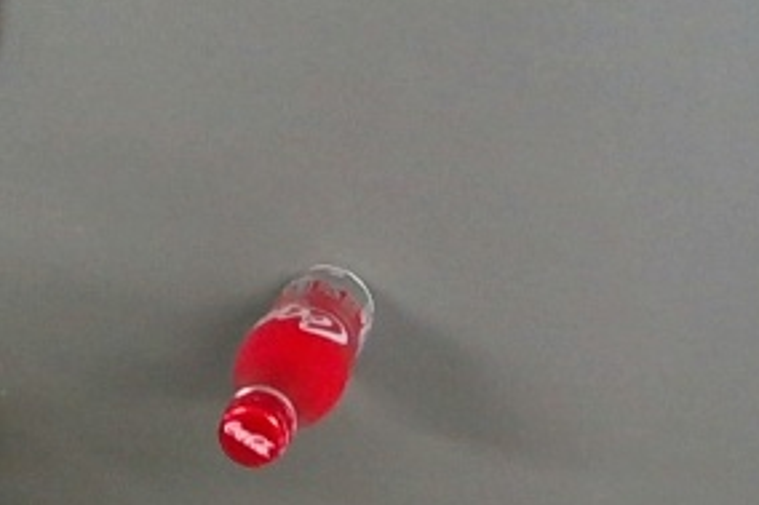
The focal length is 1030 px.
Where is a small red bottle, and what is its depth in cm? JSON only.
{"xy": [295, 356], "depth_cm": 45.1}
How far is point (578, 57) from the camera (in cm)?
53.8
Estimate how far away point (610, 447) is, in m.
0.600
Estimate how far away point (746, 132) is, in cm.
54.4
